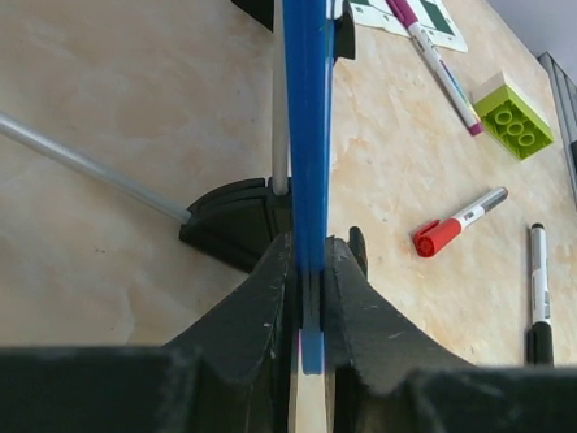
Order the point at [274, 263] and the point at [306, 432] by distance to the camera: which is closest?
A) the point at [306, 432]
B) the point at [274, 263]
B) the point at [274, 263]
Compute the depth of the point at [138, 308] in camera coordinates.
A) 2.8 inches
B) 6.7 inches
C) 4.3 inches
B) 6.7 inches
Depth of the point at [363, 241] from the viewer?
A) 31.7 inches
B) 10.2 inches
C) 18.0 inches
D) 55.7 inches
B) 10.2 inches
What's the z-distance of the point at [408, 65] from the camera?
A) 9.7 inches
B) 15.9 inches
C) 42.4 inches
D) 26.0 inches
B) 15.9 inches
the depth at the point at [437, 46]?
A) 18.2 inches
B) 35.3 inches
A) 18.2 inches
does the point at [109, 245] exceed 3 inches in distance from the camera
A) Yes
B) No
A) Yes
